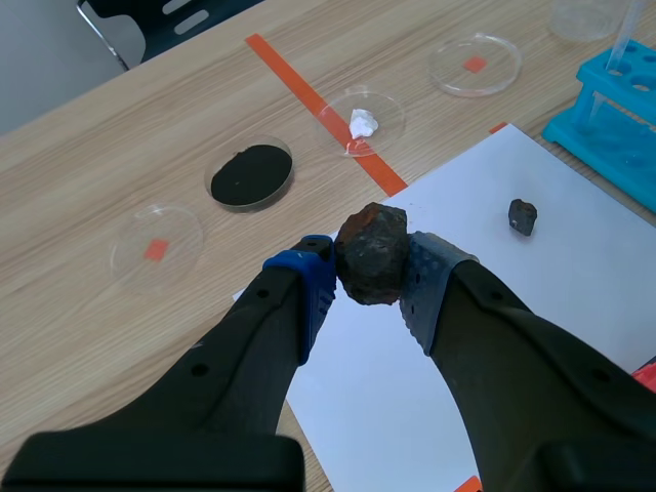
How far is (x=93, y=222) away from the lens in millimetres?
400

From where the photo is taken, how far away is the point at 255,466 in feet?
0.164

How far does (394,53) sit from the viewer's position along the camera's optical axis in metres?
0.450

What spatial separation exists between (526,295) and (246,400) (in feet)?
0.855

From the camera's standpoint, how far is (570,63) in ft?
1.300

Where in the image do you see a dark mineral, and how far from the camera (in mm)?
[373,244], 124 mm

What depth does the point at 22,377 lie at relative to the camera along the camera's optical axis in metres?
0.328

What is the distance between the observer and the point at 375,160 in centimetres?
37.7

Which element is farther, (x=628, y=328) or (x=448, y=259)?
(x=628, y=328)

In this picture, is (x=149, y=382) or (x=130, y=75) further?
(x=130, y=75)

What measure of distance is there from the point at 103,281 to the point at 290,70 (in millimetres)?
305

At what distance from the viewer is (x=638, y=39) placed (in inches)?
15.58

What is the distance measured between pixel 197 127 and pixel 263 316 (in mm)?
407

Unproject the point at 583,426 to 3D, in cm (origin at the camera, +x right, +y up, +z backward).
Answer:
(4.4, -3.0, -7.0)

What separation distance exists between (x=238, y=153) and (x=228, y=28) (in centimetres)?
23.7

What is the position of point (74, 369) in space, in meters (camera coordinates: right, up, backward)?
(-0.209, -0.094, -0.324)

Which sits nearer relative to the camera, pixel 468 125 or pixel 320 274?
pixel 320 274

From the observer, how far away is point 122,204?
40.6 centimetres
